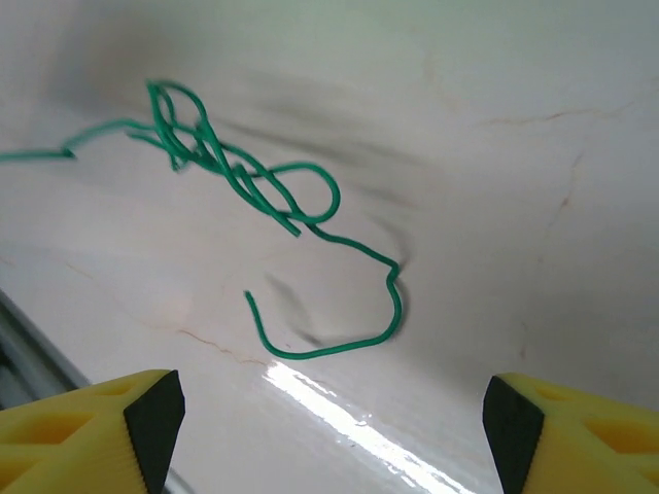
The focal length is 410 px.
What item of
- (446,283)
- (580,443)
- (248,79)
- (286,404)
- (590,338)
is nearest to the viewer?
(580,443)

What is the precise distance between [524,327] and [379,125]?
10.7cm

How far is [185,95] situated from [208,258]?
0.11 meters

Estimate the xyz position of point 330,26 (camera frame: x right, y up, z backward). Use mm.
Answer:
(1, 116, -212)

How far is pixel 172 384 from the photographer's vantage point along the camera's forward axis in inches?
3.55

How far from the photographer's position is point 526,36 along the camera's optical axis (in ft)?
0.53

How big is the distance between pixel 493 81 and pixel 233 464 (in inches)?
8.30

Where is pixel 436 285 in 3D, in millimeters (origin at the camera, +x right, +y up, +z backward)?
(44, -16, -164)

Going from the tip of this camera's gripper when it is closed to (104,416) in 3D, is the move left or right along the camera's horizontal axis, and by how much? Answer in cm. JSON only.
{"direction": "left", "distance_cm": 4.0}

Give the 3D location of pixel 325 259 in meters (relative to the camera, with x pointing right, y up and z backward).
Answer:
(-0.001, -0.006, -0.190)

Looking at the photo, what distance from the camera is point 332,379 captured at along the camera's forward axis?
17.9 centimetres

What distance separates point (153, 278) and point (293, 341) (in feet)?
0.35

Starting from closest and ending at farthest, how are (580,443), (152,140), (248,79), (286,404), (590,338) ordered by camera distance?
(580,443) < (590,338) < (286,404) < (248,79) < (152,140)

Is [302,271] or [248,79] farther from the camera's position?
[248,79]

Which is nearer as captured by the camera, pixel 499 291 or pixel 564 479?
pixel 564 479

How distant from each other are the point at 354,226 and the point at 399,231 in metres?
0.02

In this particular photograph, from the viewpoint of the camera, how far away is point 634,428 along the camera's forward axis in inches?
2.71

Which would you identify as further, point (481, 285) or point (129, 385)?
point (481, 285)

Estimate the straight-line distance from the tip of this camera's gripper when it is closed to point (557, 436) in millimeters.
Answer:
46

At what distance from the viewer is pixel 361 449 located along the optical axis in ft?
0.55

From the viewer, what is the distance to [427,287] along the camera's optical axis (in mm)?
165

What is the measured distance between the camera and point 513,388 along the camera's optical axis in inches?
3.20

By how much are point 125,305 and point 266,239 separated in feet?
0.37

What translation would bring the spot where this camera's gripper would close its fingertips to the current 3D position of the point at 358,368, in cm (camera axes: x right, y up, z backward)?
(1.2, -1.9, -8.0)

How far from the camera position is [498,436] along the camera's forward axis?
0.09m

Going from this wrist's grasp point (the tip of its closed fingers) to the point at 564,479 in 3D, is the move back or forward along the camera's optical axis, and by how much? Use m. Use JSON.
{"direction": "back", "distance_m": 0.030}

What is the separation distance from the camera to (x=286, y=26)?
22.7 centimetres
